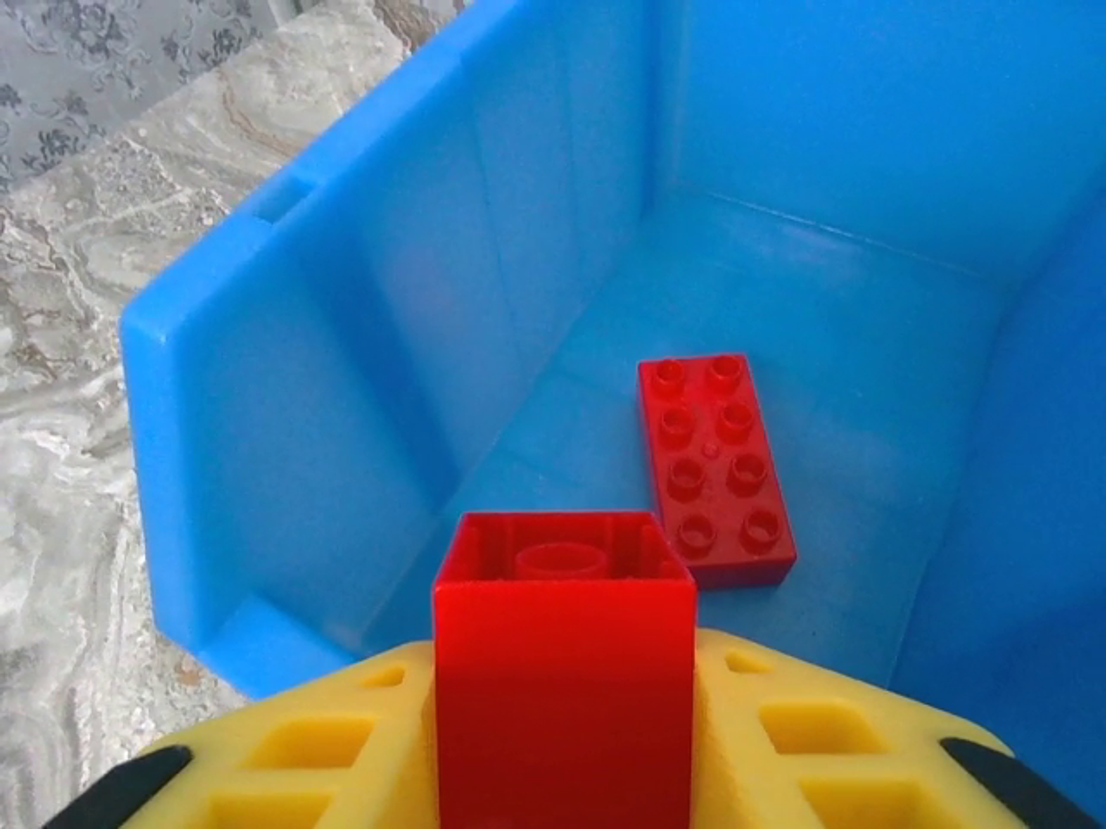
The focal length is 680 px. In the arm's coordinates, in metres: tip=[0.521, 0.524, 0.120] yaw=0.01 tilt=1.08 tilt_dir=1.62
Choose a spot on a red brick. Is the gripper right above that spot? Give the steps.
Red brick: at (562, 665)
Where the gripper would land: (563, 670)
Error right in the picture: about 0.002 m
Error up in the picture: about -0.005 m
Picture right, in the arm's axes = (cos(yaw), sin(yaw)) = (cos(0.01), sin(0.01)) = (1.000, 0.010)
Picture up, in the arm's axes = (-sin(yaw), cos(yaw)) = (-0.010, 1.000)
Move = error right * picture right + error up * picture up = 0.002 * (1.000, 0.010) + (-0.005) * (-0.010, 1.000) = (0.002, -0.005) m
Goal = tip + move = (0.521, 0.524) + (0.002, -0.005) = (0.523, 0.519) m
Length of the move = sqrt(0.002^2 + (-0.005)^2) = 0.005 m
Lined up (within 0.02 m)? 0.005 < 0.02, so yes
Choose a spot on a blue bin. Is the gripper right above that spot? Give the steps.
Blue bin: at (260, 398)
Where the gripper would land: (563, 670)
Error right in the picture: about -0.049 m
Error up in the picture: about 0.041 m
Picture right, in the arm's axes = (cos(yaw), sin(yaw)) = (cos(0.01), sin(0.01)) = (1.000, 0.010)
Picture up, in the arm's axes = (-sin(yaw), cos(yaw)) = (-0.010, 1.000)
Move = error right * picture right + error up * picture up = -0.049 * (1.000, 0.010) + 0.041 * (-0.010, 1.000) = (-0.049, 0.041) m
Goal = tip + move = (0.521, 0.524) + (-0.049, 0.041) = (0.472, 0.565) m
Length of the move = sqrt((-0.049)^2 + 0.041^2) = 0.064 m
Lined up (within 0.02 m)? 0.064 >= 0.02, so no
